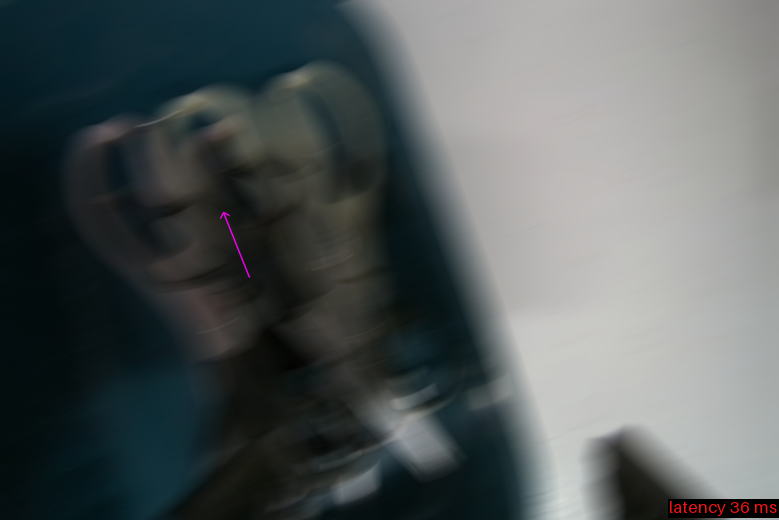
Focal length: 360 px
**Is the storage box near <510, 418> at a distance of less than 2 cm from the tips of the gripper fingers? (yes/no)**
No

